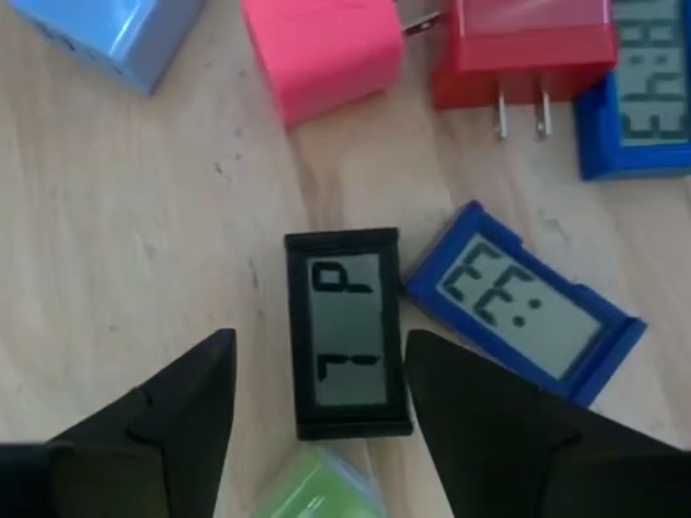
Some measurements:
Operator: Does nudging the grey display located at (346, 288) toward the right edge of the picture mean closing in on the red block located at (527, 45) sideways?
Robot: Yes.
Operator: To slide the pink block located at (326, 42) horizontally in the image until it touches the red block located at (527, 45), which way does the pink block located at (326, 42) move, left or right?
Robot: Right.
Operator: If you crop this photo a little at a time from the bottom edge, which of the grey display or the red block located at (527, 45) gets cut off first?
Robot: The grey display.
